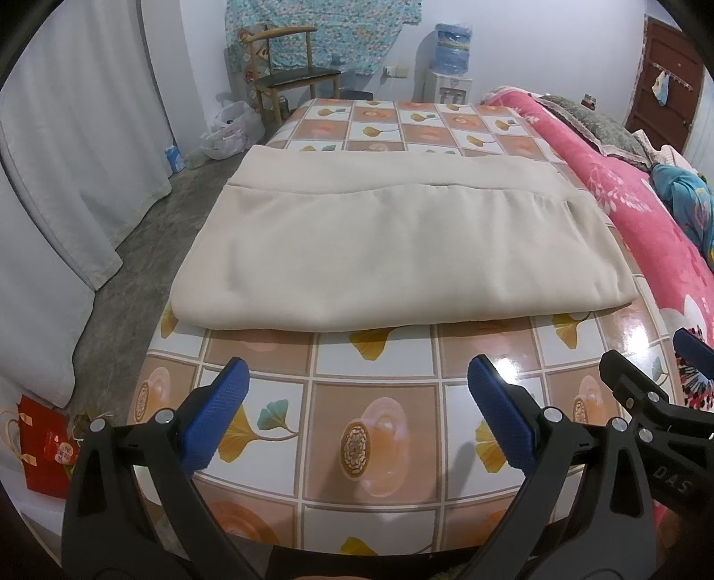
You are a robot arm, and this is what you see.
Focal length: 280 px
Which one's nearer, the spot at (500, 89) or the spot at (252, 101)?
the spot at (500, 89)
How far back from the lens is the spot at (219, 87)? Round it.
1.33 meters
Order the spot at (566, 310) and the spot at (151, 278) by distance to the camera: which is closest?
the spot at (566, 310)
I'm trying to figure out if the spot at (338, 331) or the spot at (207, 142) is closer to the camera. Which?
the spot at (338, 331)
